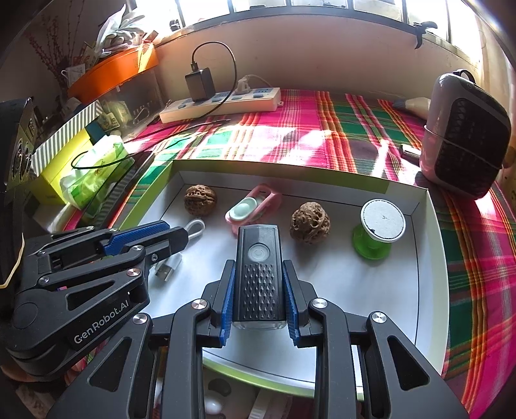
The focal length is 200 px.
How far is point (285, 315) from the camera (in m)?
0.090
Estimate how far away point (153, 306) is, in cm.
12.8
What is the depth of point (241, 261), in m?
0.113
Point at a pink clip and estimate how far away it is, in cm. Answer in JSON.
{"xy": [266, 207], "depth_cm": 14.9}
